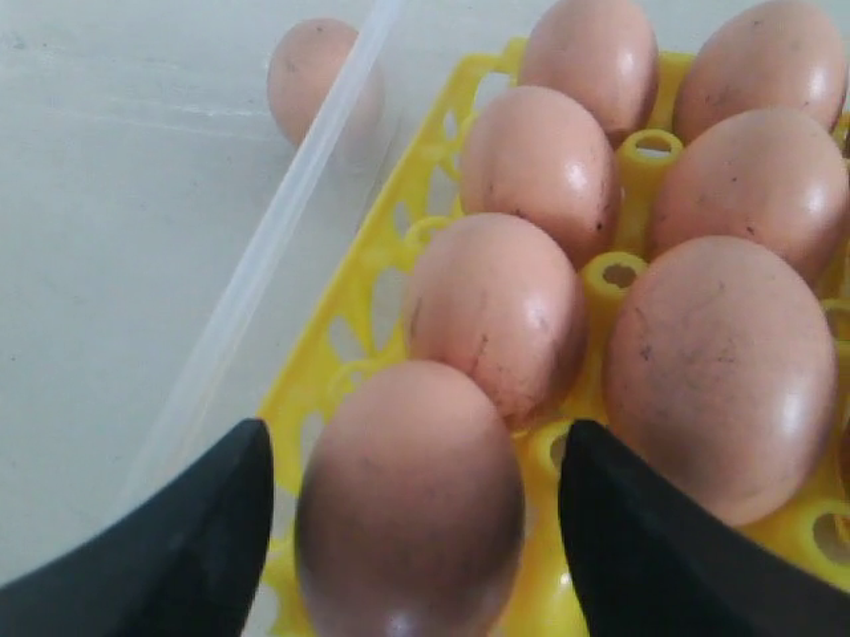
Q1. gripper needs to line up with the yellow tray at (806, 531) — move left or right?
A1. right

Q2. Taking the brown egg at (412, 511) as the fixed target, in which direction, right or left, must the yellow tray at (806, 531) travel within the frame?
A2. left

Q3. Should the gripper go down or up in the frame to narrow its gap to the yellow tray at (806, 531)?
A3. down

